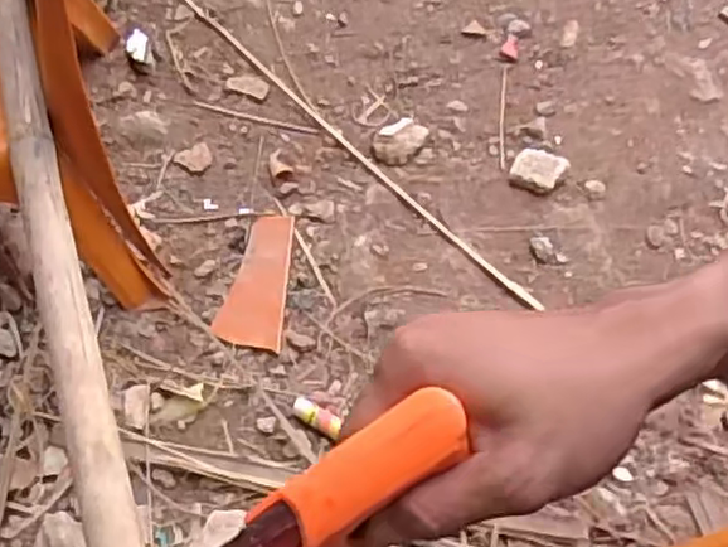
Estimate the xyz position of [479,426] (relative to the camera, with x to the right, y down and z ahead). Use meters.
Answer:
(0.041, 0.056, 0.316)

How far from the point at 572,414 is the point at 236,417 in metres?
0.52

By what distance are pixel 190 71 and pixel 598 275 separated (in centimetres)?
50.6

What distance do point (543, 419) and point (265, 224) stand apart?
614 mm

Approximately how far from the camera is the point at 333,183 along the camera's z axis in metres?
0.92

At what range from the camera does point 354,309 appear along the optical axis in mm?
851

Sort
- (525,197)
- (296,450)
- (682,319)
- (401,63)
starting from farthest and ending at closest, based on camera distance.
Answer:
(401,63) > (525,197) > (296,450) > (682,319)

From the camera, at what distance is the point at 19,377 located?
748mm

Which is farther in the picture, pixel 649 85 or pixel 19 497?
pixel 649 85

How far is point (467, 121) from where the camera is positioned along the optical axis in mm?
968

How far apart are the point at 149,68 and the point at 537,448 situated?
79.6 centimetres

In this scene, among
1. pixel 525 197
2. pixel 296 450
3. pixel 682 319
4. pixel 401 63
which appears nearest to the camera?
pixel 682 319

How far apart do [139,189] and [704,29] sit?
0.67 metres

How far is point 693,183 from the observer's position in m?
0.92

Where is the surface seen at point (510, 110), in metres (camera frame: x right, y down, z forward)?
(0.159, -0.180, 0.971)

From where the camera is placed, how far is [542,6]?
1.04 meters

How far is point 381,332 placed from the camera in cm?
83.4

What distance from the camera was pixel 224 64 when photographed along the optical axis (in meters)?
0.99

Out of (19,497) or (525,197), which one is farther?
(525,197)

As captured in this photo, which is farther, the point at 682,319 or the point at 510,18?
the point at 510,18

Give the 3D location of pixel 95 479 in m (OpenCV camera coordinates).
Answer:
(-0.173, 0.132, 0.526)

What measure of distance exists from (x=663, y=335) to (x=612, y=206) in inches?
23.65

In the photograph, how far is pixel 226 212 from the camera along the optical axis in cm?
89.9
